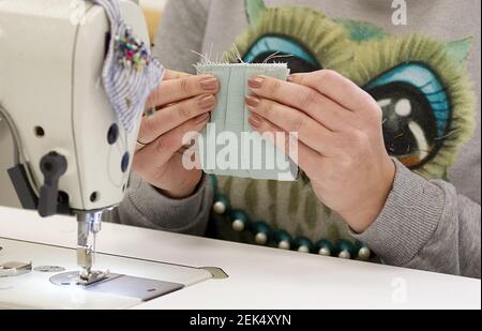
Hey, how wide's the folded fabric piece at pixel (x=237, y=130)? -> That'd be about 6.9 centimeters.
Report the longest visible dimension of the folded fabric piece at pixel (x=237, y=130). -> 9.8 centimeters.
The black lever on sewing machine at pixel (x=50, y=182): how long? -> close to 4.9 centimeters
